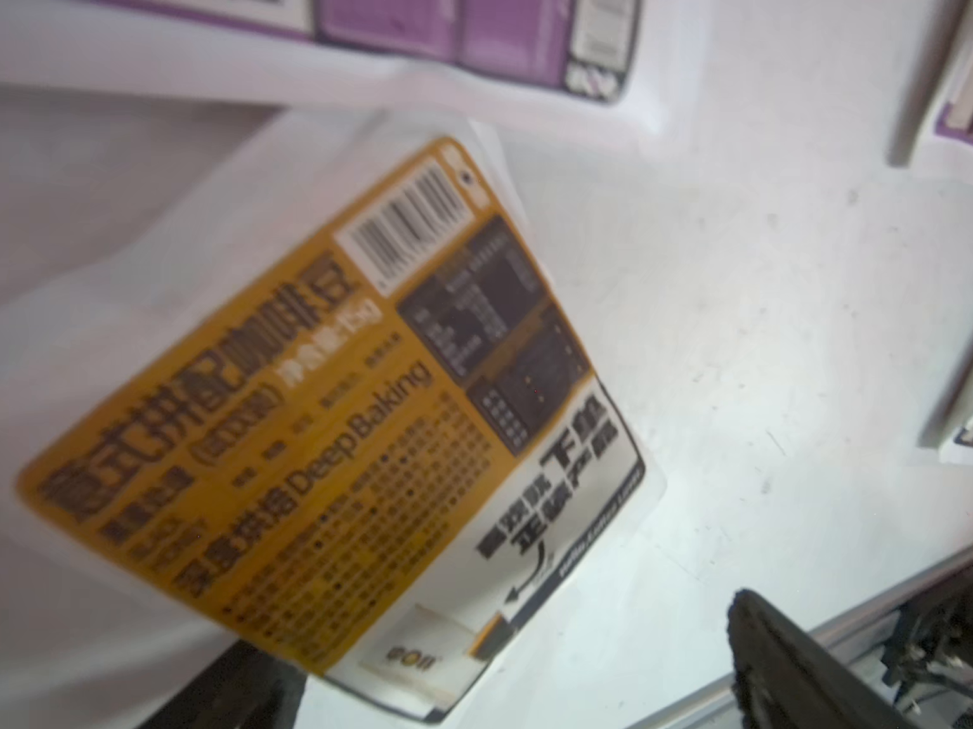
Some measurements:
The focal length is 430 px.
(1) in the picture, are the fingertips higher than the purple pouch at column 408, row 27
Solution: No.
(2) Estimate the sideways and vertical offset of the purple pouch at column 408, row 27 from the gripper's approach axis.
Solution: It's 0.6 in to the left and 4.0 in up.
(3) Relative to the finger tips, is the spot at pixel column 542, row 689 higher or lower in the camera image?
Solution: The spot at pixel column 542, row 689 is lower in the camera image.
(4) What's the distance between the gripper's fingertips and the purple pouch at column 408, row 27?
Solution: Distance is 4.1 in.
